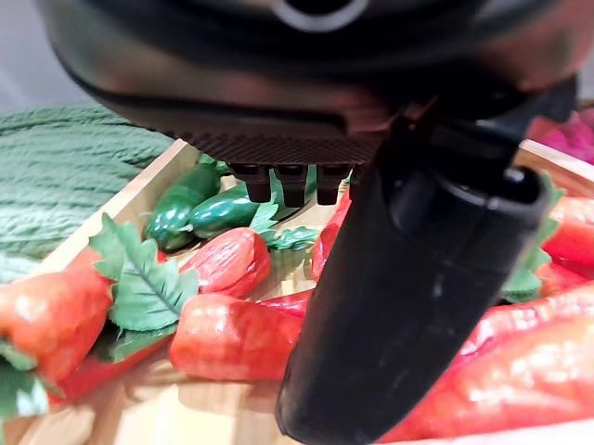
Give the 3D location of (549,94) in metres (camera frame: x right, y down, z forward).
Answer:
(0.040, -0.023, 0.047)

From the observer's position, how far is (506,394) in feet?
0.308

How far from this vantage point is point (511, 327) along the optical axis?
11.2 centimetres

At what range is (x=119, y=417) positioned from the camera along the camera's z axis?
0.115m

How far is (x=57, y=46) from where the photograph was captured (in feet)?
0.160

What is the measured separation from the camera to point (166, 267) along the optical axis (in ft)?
0.504

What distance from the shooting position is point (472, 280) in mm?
49

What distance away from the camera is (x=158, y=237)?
0.713ft

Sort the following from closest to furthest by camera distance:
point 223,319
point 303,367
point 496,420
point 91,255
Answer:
point 303,367 → point 496,420 → point 223,319 → point 91,255

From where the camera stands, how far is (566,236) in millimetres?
157

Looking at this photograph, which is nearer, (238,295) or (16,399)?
(16,399)

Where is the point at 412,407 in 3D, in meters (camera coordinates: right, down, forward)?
(0.023, 0.040, 0.065)

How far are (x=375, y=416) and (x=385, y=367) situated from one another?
17 millimetres

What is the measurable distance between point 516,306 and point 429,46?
4.85 inches

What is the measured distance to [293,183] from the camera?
0.447 feet

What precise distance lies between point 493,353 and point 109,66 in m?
0.137

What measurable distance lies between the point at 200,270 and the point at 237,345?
61 millimetres

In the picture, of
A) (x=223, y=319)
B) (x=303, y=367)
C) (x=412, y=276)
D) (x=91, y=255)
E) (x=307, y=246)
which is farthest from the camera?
(x=307, y=246)

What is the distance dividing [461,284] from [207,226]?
8.05 inches

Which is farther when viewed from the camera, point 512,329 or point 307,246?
point 307,246

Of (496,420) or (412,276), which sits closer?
(412,276)

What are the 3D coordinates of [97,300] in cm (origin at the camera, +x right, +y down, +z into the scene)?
(-9.7, 3.1, 12.8)
